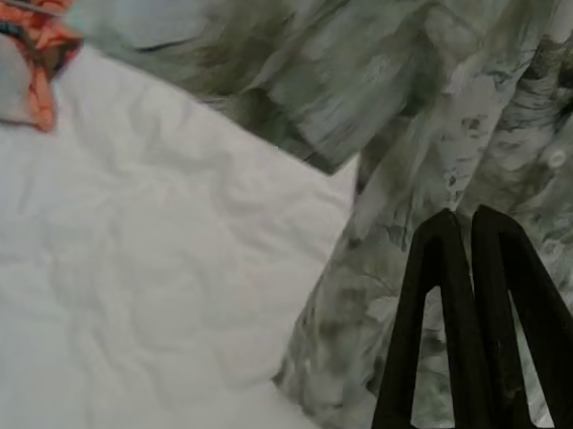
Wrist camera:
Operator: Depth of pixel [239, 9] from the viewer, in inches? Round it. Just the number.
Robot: 7
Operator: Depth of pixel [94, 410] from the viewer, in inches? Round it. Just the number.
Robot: 25
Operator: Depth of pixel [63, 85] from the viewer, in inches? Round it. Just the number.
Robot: 34
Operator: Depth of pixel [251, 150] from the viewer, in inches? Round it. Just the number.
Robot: 32
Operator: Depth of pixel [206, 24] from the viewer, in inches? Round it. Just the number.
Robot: 7
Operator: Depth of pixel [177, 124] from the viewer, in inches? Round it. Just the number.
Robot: 33
